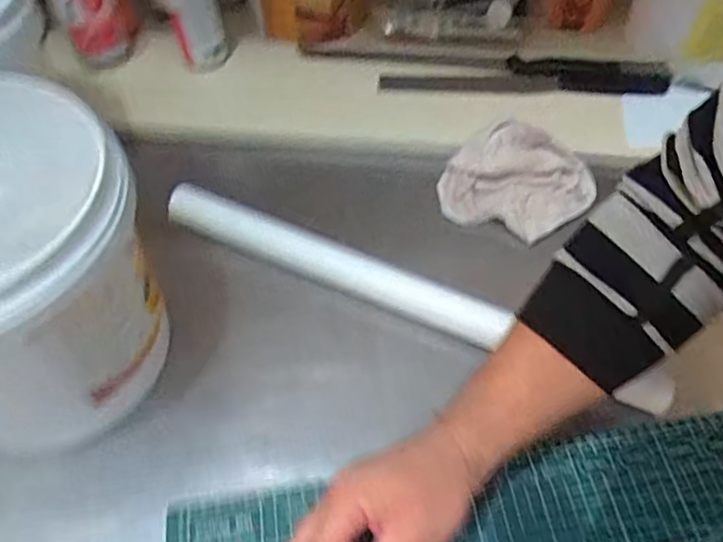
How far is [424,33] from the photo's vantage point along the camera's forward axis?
2.373ft

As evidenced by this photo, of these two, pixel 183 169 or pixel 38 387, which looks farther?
pixel 183 169

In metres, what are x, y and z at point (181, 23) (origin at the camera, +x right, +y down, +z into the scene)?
(-0.201, -0.279, 0.722)

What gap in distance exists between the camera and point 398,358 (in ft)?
1.715

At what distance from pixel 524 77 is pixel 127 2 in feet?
1.448

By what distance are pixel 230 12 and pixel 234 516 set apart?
0.568 meters

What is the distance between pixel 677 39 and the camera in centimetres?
68.1

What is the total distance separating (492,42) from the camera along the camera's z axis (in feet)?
2.395

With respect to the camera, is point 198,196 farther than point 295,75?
No

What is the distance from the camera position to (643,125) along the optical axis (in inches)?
27.22

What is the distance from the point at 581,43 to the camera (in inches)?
29.33

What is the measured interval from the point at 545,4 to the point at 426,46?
0.157m

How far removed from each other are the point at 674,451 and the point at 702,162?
235 mm

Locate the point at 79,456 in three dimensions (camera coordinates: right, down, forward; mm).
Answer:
(-212, 141, 478)

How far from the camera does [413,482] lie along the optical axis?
35.6cm

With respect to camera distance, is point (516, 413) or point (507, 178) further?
point (507, 178)

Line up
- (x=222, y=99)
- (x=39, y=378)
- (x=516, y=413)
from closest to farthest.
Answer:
(x=516, y=413)
(x=39, y=378)
(x=222, y=99)

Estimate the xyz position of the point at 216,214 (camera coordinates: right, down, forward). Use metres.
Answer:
(-0.127, -0.050, 0.557)

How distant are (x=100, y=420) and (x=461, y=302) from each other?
0.299 meters

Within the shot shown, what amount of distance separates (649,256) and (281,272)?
319 millimetres

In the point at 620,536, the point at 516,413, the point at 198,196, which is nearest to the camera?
the point at 516,413

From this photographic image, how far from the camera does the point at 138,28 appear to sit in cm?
73.1

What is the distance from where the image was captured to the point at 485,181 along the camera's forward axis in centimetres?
60.3
